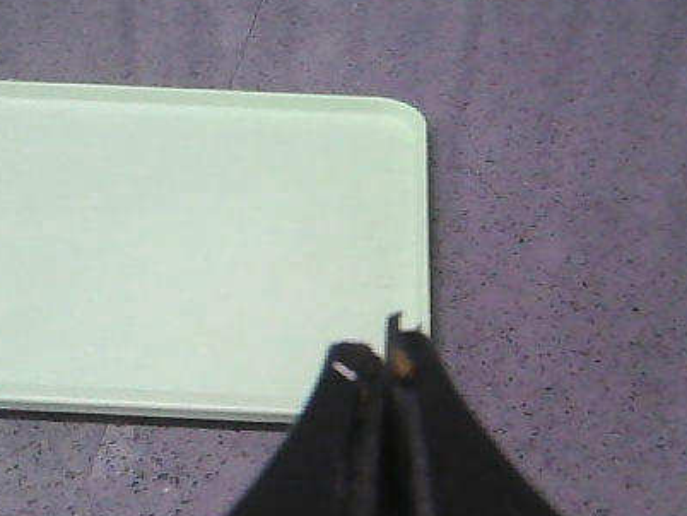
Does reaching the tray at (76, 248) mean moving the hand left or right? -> Left!
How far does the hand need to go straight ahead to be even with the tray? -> 29.1 cm ahead.
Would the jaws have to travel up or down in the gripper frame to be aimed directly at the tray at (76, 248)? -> The gripper should go down.
